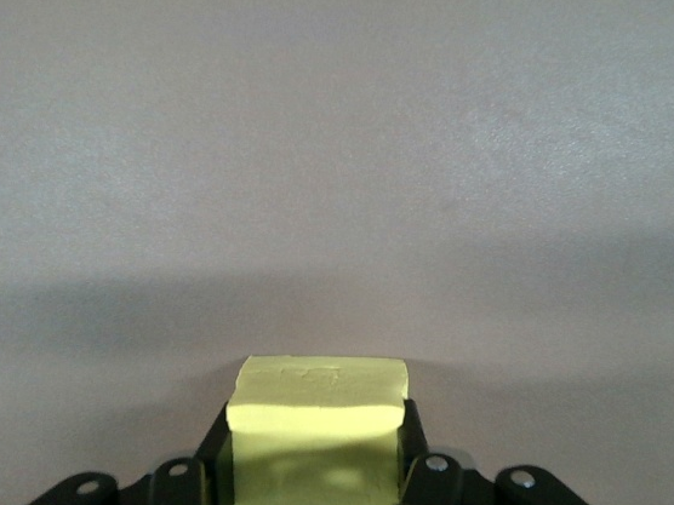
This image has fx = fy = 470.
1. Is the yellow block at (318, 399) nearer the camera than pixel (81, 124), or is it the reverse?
the yellow block at (318, 399)
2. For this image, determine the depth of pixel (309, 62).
approximately 18.3 cm
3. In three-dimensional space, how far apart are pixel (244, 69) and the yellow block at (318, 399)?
approximately 12.8 cm
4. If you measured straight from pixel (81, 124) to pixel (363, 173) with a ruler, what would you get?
approximately 11.4 cm
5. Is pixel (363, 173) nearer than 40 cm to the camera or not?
yes
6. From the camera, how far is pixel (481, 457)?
approximately 18.9 cm
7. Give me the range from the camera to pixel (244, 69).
approximately 18.4 cm
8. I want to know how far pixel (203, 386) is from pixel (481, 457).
approximately 11.7 cm
